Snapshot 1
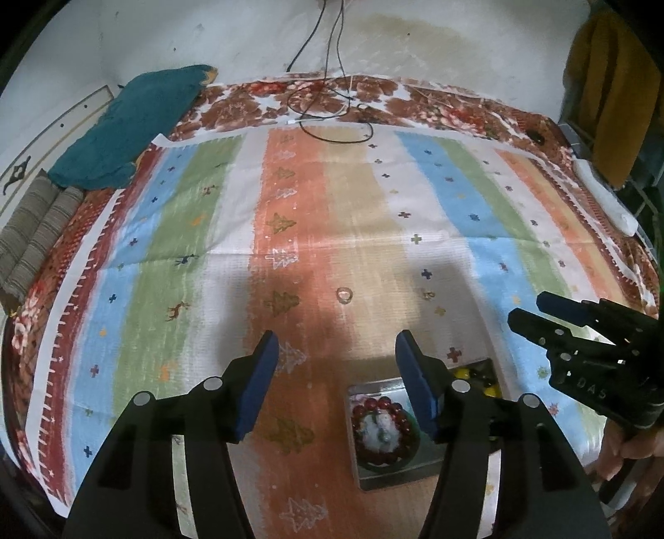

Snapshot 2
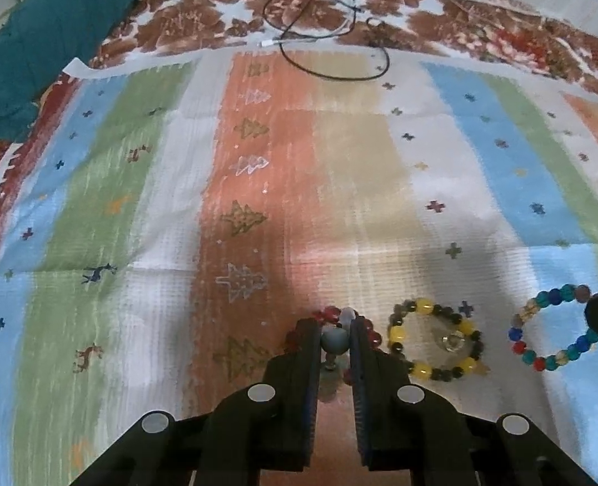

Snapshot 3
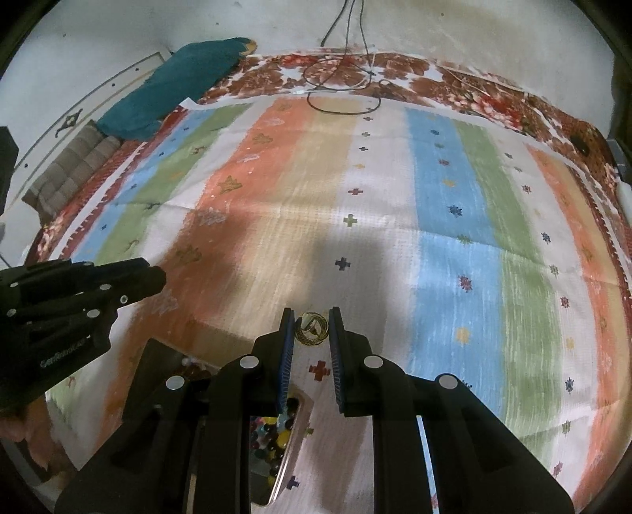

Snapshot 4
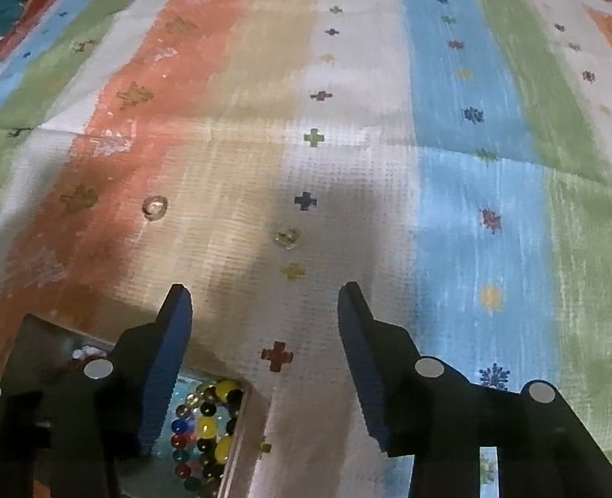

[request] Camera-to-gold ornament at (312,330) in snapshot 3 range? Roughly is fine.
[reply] 12cm.
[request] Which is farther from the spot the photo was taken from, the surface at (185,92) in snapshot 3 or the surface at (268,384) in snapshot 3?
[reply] The surface at (185,92) in snapshot 3.
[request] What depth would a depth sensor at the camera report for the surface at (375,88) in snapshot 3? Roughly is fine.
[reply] 53cm.
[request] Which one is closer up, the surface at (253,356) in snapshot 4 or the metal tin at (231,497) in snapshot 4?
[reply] The metal tin at (231,497) in snapshot 4.
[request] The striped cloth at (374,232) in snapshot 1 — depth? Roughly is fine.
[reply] 36cm.
